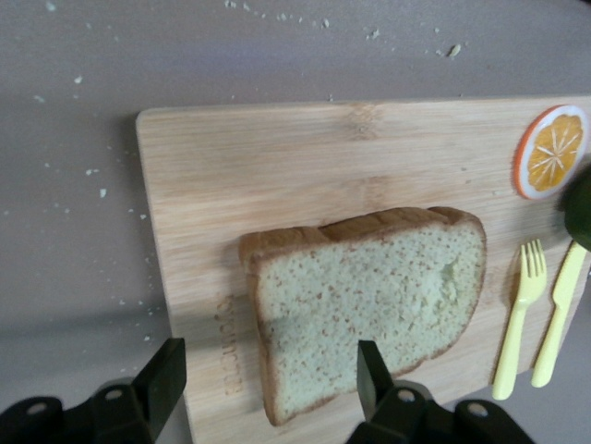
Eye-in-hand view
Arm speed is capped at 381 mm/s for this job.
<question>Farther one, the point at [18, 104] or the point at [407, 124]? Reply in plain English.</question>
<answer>Between the point at [18, 104] and the point at [407, 124], the one lying at greater depth is the point at [407, 124].</answer>
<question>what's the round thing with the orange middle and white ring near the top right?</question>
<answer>a citrus slice, likely orange</answer>
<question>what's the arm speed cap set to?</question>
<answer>381 mm/s</answer>
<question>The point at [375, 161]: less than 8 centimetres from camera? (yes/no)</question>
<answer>No</answer>
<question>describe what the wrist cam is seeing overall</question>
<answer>A slice of bread sits on a light wooden cutting board, with a yellow fork and knife, a citrus slice and part of a dark green round object to the right. The board is on a grey surface scattered with crumbs. Two black gripper fingers show at the bottom edge.</answer>
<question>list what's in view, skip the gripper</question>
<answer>bread slice, wooden board, citrus slice, yellow fork, yellow knife, dark green round object, crumbs</answer>
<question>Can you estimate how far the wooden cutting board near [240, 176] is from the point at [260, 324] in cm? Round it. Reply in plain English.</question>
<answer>The Euclidean distance from the point at [260, 324] to the wooden cutting board near [240, 176] measures 7 centimetres.</answer>
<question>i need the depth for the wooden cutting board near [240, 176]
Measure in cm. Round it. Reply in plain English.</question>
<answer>The wooden cutting board near [240, 176] appears at a camera distance of 16 centimetres.</answer>
